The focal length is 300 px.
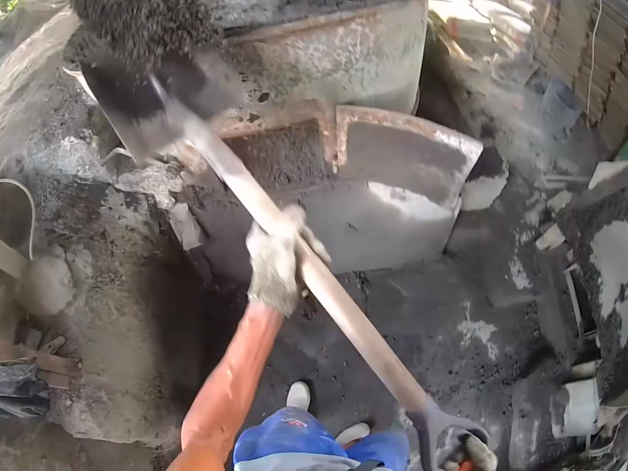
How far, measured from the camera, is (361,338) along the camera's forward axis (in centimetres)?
37.0

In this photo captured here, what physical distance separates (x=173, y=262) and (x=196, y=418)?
987 mm

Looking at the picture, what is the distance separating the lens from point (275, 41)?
545 mm

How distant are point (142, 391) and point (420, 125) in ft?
3.915

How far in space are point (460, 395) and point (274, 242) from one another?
1386mm

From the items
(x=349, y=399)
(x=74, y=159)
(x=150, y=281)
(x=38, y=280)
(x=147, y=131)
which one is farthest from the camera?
(x=349, y=399)

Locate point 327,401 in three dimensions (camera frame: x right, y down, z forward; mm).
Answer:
(84, 751, 1237)

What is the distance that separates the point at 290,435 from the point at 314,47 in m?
0.894

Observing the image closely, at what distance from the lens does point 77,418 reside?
0.598 m

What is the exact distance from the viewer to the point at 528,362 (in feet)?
4.034

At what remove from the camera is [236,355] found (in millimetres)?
346

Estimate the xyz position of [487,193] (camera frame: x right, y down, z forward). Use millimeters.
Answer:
(811, -187, 1234)

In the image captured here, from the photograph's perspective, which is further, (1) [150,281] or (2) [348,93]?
(1) [150,281]

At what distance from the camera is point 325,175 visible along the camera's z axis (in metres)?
1.040

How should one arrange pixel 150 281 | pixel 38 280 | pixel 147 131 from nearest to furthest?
pixel 147 131 → pixel 38 280 → pixel 150 281

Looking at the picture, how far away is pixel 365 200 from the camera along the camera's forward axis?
1.103m

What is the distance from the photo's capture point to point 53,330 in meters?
0.664

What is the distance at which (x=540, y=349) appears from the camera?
123.5 centimetres

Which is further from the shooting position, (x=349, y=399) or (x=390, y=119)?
(x=349, y=399)

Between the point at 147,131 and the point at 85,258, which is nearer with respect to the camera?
the point at 147,131

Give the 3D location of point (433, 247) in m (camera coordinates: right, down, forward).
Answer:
(0.585, 0.059, 1.405)

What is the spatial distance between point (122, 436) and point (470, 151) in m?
1.358

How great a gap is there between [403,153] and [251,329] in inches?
27.71
